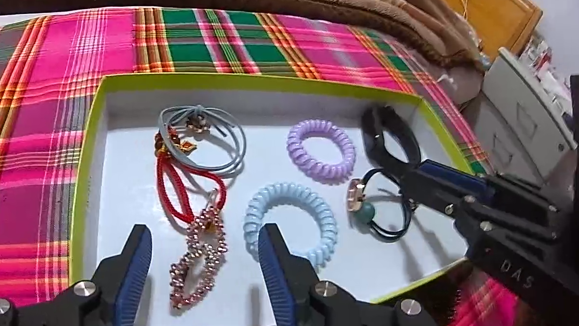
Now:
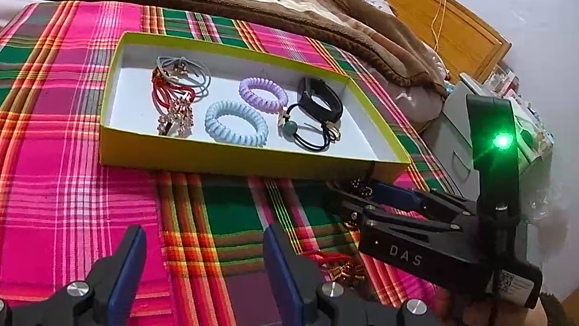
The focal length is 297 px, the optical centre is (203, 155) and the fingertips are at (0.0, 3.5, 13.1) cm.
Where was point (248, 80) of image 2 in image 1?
[298, 128]
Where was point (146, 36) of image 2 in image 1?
[142, 75]
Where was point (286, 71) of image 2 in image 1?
[348, 100]
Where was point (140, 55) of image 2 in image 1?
[135, 104]
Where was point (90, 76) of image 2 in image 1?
[63, 151]
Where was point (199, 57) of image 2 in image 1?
[225, 97]
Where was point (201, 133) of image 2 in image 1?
[240, 256]
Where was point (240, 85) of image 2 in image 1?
[288, 138]
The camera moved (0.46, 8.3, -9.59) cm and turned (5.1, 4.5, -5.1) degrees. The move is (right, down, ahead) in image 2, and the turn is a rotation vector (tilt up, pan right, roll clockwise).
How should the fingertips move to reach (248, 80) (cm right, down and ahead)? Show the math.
Same point in image 1: (298, 128)
Lens distortion: small
Without the rotation = (298, 128) rotated by (-5.1, -4.5, 5.1) degrees = (273, 162)
Parallax in y = 162 - 80 = 82 px
Pixels from centre = 162 - 155 = 7 px
Depth = (focal length × move down - pixels from centre × move ahead) / parallax = (297 × 8.3 - 7 × (-9.59)) / 82 = (2465.1 - (-67.13)) / 82 = 2532.23 / 82 = 30.9 cm
Right of the camera ≈ 4.8 cm
Down from the camera ≈ -8.0 cm
Offset = (right, down, depth) - fingertips = (4.8, -8.0, 30.9) - (0.0, 3.5, 13.1) = (4.8, -11.5, 17.8) cm
Between the fingers? no
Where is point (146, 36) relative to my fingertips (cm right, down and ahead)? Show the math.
Same point in image 1: (142, 75)
Lens distortion: too large to triangulate
Depth by eye ≈ 28.1 cm
Right of the camera ≈ -5.7 cm
Down from the camera ≈ -12.0 cm
Offset = (right, down, depth) - fingertips = (-5.7, -12.0, 28.1) - (0.0, 3.5, 13.1) = (-5.7, -15.5, 15.0) cm
Between the fingers? no
